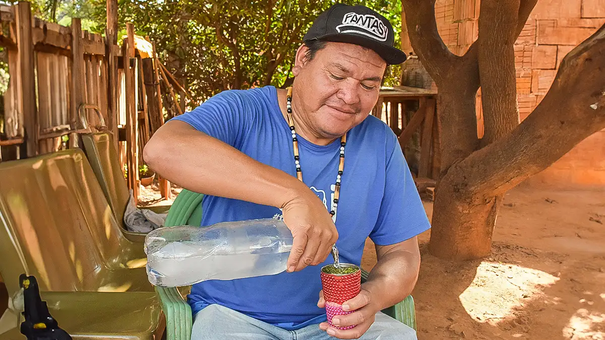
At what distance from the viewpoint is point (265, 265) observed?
76.1 inches

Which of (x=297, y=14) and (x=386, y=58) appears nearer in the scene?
(x=386, y=58)

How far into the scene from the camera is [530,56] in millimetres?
8102

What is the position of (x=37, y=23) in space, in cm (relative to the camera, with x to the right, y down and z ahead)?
(-178, -98, 377)

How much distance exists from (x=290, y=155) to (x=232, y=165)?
48 centimetres

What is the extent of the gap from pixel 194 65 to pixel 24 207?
783 centimetres

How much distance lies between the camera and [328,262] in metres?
2.18

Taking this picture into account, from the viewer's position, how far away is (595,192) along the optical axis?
8.24 meters

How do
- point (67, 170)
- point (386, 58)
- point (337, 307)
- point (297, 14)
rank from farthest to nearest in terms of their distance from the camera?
1. point (297, 14)
2. point (67, 170)
3. point (386, 58)
4. point (337, 307)

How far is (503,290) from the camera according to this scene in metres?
4.71

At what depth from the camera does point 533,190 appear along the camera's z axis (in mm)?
8344

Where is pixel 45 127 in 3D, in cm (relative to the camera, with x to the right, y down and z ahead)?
(-183, -31, 400)

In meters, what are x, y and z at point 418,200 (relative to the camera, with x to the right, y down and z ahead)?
(0.47, 0.12, 2.28)

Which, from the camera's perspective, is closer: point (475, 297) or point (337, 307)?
point (337, 307)

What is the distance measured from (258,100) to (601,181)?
782cm

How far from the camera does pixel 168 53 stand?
10203 mm

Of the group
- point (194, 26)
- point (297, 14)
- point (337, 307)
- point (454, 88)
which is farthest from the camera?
point (194, 26)

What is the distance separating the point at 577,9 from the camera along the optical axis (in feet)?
26.4

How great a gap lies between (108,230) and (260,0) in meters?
5.51

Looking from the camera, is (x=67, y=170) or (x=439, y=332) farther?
(x=439, y=332)

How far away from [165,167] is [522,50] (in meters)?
7.50

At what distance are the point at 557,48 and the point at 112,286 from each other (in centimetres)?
726

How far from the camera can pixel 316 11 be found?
8.80 meters
